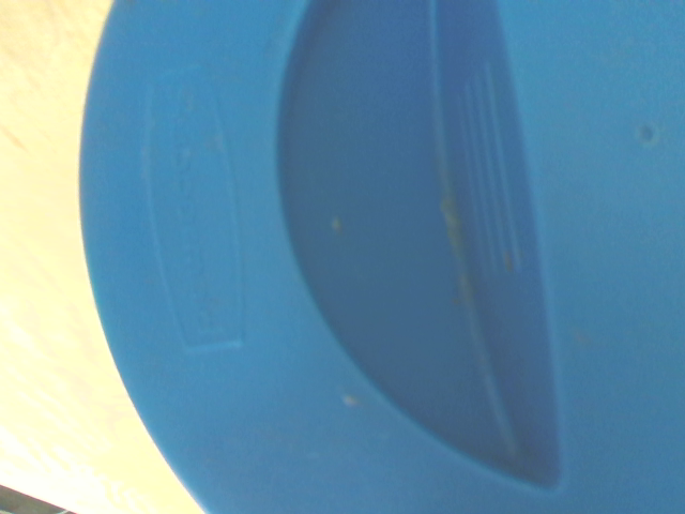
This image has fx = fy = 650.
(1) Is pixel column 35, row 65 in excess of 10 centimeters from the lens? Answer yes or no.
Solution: yes
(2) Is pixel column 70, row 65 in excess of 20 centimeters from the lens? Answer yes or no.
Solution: yes
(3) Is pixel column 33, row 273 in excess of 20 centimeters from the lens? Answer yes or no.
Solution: yes
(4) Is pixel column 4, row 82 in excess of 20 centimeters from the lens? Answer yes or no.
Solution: yes
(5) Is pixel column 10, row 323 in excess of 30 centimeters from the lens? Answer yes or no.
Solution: yes
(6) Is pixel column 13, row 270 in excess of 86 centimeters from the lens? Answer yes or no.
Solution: no
